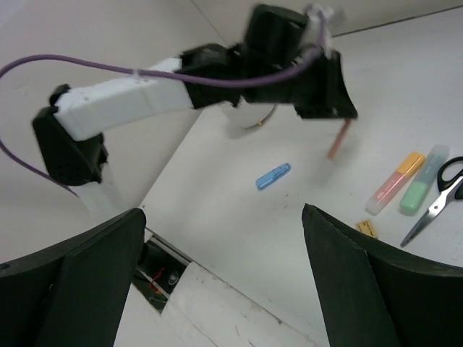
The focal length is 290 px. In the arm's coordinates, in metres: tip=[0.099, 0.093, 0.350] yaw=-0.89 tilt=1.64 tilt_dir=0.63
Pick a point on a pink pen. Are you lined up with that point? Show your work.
Pink pen: at (410, 165)
Spot straight below the gripper: below the image
Offset right in the image ~ 0.117 m
Offset up in the image ~ 0.227 m
Image right, in the arm's axes = (cos(yaw), sin(yaw)) = (cos(-0.89), sin(-0.89)) = (0.629, -0.777)
Image up, in the arm's axes = (-sin(yaw), cos(yaw)) = (0.777, 0.629)
Move = offset right * image right + offset up * image up = 0.117 * (0.629, -0.777) + 0.227 * (0.777, 0.629) = (0.250, 0.052) m
Target = tip + move = (0.099, 0.093) + (0.250, 0.052) = (0.349, 0.145) m
Distance to move = sqrt(0.250**2 + 0.052**2) = 0.255 m
Lined up (within 0.02 m)? 0.255 >= 0.02, so no
